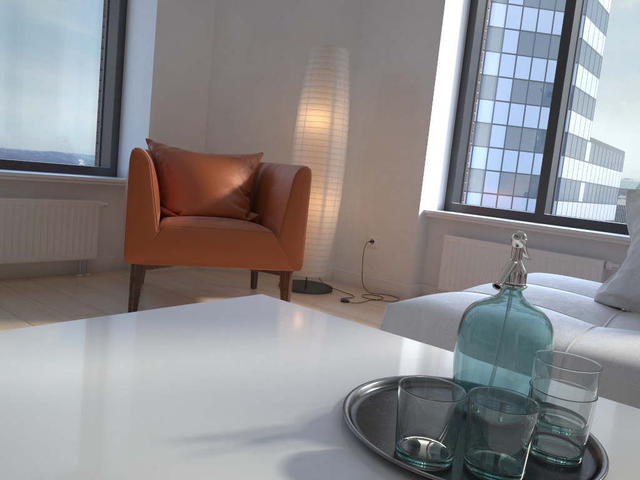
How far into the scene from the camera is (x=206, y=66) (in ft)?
12.4

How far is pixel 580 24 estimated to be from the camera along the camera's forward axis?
3.39 meters

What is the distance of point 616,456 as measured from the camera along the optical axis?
699 millimetres

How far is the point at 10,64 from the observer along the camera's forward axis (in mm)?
3267

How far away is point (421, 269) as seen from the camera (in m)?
3.75

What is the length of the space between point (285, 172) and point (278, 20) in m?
1.46

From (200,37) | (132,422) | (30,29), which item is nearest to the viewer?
(132,422)

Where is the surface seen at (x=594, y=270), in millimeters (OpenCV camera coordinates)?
(1477, 167, 2987)

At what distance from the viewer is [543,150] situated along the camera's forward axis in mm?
3547

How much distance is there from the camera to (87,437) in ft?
2.01

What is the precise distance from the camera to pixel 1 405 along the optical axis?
66 cm

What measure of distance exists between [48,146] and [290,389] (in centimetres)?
328

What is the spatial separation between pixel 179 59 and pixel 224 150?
0.66 m

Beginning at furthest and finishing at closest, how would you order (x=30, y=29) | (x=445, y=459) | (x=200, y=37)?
(x=200, y=37), (x=30, y=29), (x=445, y=459)

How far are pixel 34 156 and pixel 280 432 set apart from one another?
3.36 meters

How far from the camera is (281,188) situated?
2862 millimetres

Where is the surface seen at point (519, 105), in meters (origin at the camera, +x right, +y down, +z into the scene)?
(1.31, -0.88, 3.64)

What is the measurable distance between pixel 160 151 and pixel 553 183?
93.7 inches

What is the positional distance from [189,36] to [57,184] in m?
1.27

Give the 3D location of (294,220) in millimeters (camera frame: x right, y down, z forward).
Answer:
(-127, -99, 2786)

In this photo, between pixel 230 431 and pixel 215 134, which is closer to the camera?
pixel 230 431

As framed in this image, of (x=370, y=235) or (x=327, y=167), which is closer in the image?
(x=327, y=167)

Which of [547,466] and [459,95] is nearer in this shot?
[547,466]
